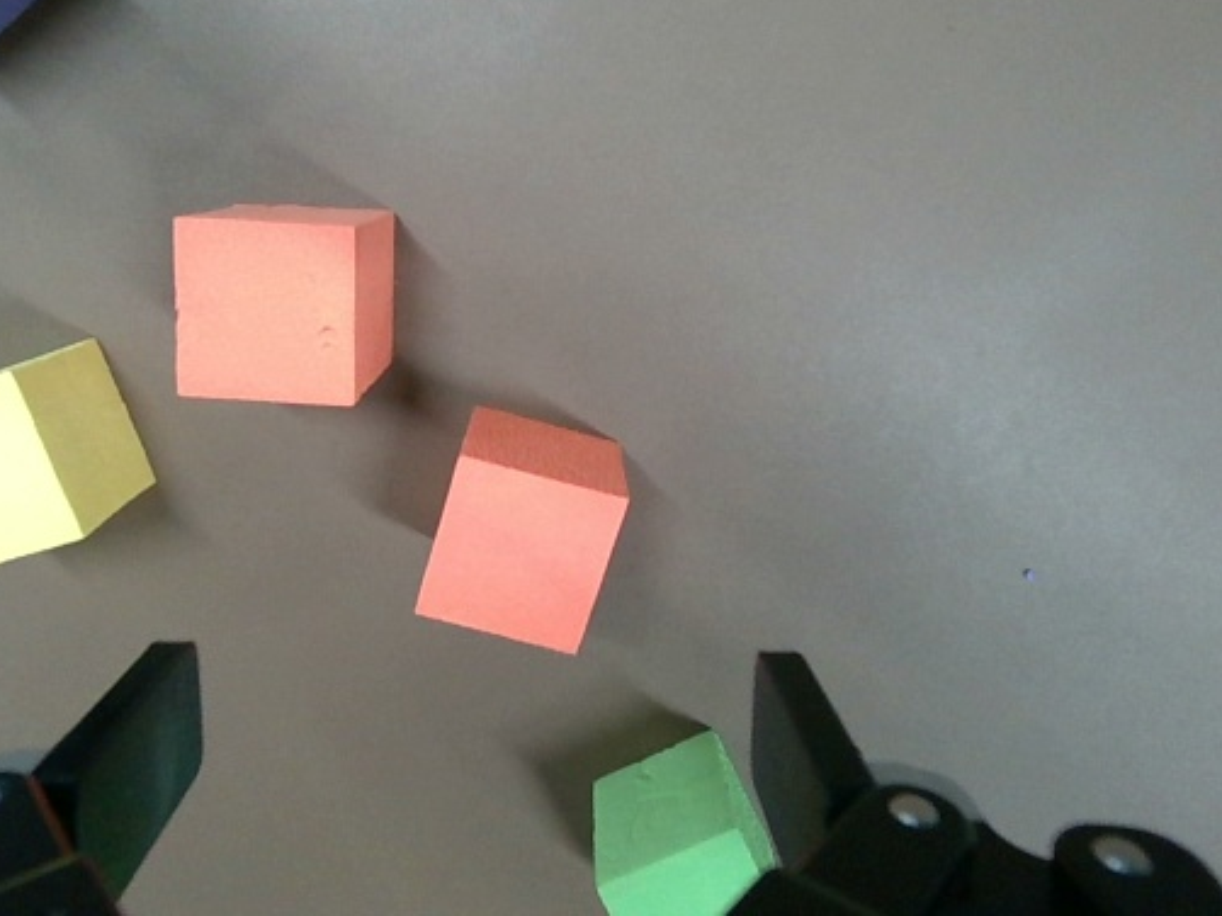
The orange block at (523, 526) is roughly 6.0 cm across.
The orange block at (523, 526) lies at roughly 32.0 cm from the camera.
